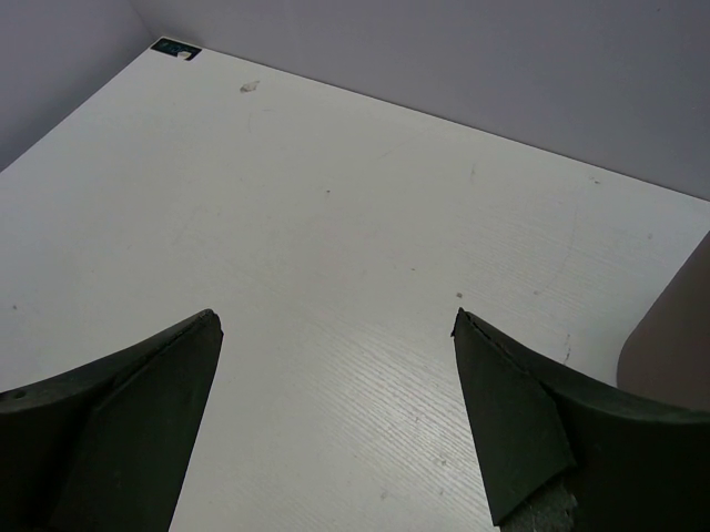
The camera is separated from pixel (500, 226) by 46.7 cm.
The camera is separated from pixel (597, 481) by 6.4 cm.
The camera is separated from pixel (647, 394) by 30.9 cm.
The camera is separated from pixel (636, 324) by 39.1 cm.
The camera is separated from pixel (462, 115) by 54.2 cm.
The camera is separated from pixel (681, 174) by 43.6 cm.
